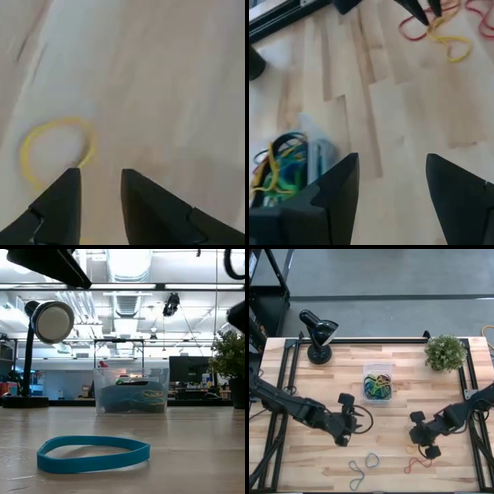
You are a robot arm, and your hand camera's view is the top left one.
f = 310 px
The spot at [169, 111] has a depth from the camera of 17.9 centimetres.
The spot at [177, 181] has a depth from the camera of 17.3 centimetres.
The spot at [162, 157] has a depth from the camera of 17.4 centimetres.
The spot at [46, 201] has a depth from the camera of 7.5 centimetres.
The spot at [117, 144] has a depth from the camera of 17.3 centimetres.
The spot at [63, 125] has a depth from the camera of 17.2 centimetres.
